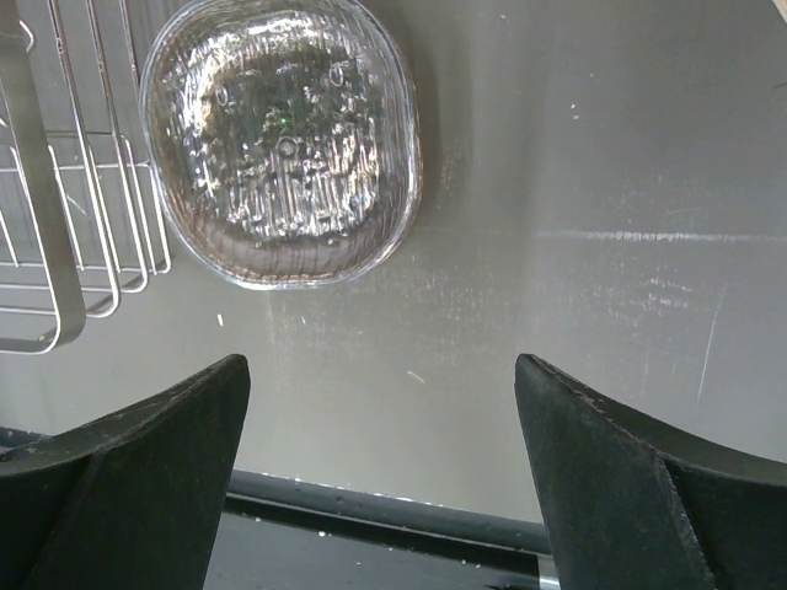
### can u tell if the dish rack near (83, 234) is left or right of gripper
Left.

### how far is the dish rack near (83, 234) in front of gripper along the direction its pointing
6.6 inches.

